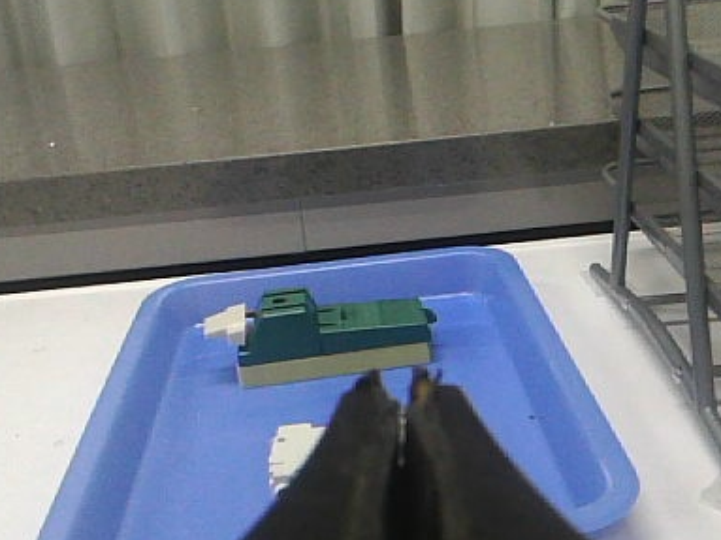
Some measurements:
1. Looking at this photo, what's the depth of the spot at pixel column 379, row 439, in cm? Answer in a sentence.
The camera sees the spot at pixel column 379, row 439 at a depth of 10.4 centimetres.
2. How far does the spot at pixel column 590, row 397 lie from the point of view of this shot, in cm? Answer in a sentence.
The distance between the lens and the spot at pixel column 590, row 397 is 46.6 centimetres.
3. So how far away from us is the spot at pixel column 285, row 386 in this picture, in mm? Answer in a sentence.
Relative to the camera, the spot at pixel column 285, row 386 sits at a depth of 568 millimetres.
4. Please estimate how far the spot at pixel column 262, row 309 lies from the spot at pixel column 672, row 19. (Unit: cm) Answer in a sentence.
The 3D distance between the spot at pixel column 262, row 309 and the spot at pixel column 672, row 19 comes to 28.5 centimetres.
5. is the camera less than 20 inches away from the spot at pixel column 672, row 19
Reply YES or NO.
YES
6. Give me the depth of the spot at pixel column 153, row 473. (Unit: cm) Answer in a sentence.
Seen from the camera, the spot at pixel column 153, row 473 lies at a depth of 49.9 centimetres.
